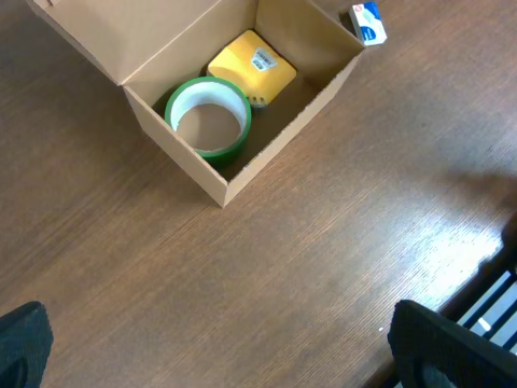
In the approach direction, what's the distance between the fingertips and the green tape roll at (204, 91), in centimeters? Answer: about 32.7 centimeters
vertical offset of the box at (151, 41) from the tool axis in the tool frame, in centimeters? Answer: up: 5.7 centimeters
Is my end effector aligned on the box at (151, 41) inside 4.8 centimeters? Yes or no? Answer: no
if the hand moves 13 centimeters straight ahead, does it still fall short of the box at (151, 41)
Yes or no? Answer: yes
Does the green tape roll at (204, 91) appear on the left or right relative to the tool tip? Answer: left
